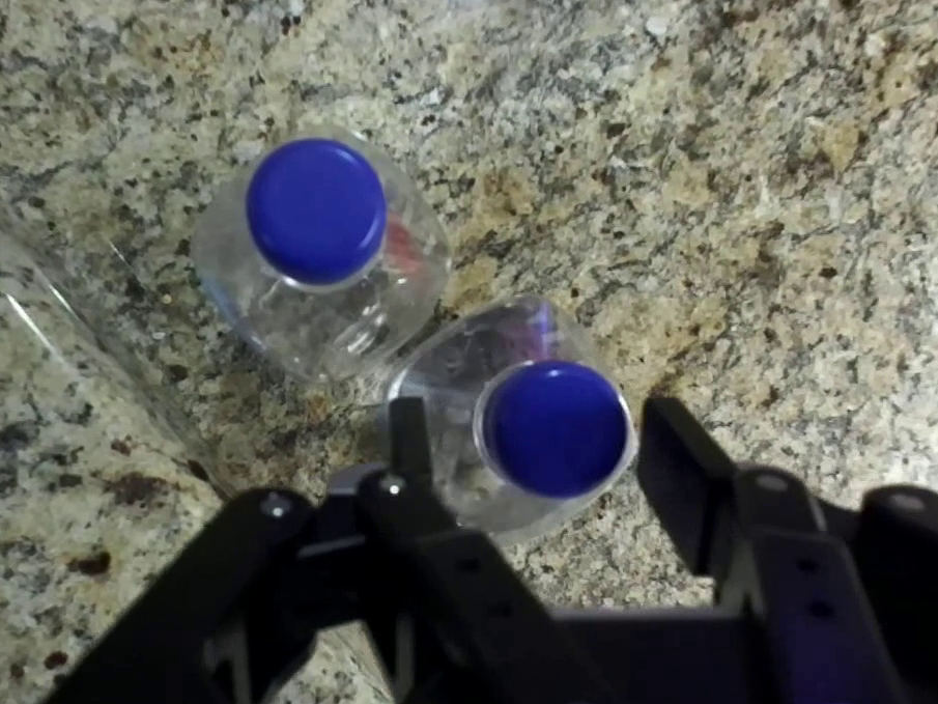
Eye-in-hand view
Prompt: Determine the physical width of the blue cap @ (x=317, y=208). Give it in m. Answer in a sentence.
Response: Edge to edge, the blue cap @ (x=317, y=208) spans 0.029 m.

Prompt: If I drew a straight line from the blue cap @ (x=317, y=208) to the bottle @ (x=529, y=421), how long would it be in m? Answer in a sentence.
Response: From the blue cap @ (x=317, y=208) to the bottle @ (x=529, y=421) it is 0.063 m.

